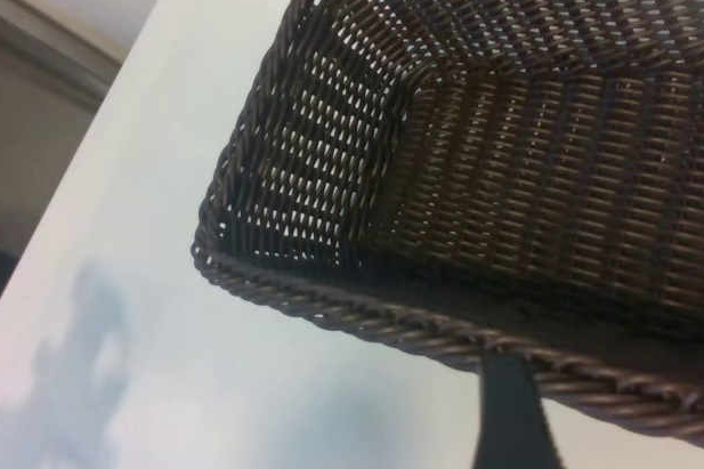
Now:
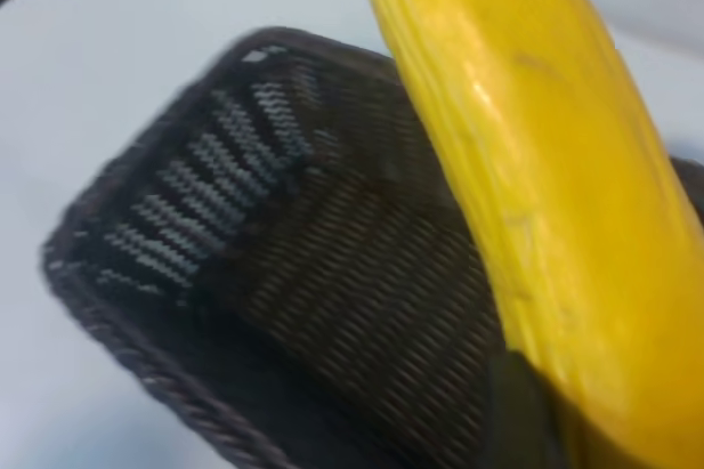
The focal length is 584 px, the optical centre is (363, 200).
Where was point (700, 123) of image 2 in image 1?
out of view
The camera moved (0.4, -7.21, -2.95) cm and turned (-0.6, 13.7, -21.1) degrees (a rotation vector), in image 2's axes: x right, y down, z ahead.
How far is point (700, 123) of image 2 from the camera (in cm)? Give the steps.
Same point in image 1: out of view, so can't triangulate
Depth by eye ≈ 45.1 cm
